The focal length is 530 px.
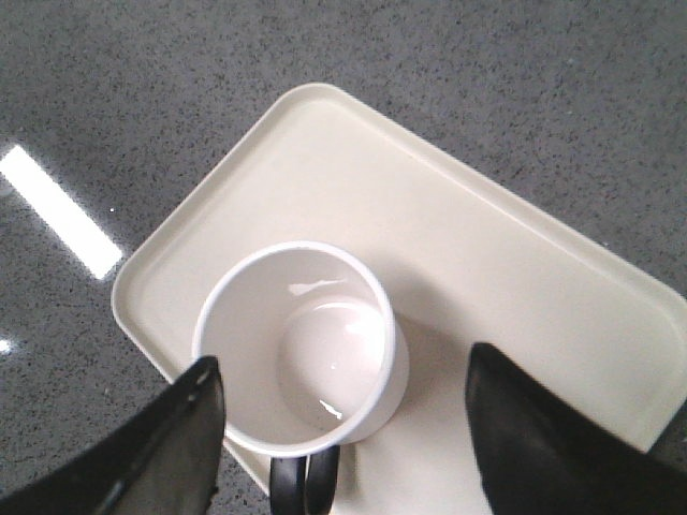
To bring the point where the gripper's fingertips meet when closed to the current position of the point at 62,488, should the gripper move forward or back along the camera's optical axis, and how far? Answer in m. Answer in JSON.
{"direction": "back", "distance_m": 0.049}

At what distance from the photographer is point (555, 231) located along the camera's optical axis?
0.998 feet

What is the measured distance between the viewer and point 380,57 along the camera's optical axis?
390mm

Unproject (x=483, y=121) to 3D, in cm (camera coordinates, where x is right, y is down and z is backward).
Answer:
(9.5, -8.1, -35.0)

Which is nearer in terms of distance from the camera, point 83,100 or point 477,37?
point 477,37

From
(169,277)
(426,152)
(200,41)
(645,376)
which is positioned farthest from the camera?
(200,41)

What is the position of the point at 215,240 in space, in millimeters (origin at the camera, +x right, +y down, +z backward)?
(-86, -3, -366)

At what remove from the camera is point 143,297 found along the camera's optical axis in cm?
36.3

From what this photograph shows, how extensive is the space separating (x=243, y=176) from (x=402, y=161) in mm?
114

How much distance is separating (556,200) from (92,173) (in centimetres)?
33.9

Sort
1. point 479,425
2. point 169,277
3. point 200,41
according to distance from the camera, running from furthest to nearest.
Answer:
point 200,41 → point 169,277 → point 479,425

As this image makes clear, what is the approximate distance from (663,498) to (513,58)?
0.350 metres

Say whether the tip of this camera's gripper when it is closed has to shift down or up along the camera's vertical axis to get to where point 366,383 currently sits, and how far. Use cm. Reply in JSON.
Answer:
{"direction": "down", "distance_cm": 4.6}

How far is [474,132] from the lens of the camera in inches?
13.73

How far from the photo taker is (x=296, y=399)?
0.993 feet

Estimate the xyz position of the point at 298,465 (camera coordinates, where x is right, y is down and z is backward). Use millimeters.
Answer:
(-18, 99, -239)

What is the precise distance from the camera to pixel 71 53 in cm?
47.1

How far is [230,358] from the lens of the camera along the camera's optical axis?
10.34 inches

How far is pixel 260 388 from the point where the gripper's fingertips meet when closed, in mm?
178

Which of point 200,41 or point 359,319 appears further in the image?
point 200,41

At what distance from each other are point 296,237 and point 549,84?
0.194 m

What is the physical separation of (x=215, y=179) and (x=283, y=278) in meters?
0.127

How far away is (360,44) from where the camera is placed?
39.9 centimetres

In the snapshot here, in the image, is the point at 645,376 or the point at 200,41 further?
the point at 200,41

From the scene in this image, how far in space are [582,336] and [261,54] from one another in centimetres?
30.8

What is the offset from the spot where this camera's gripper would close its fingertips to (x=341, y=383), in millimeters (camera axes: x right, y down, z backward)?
(-2, 48, -187)

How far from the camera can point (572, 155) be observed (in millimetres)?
327
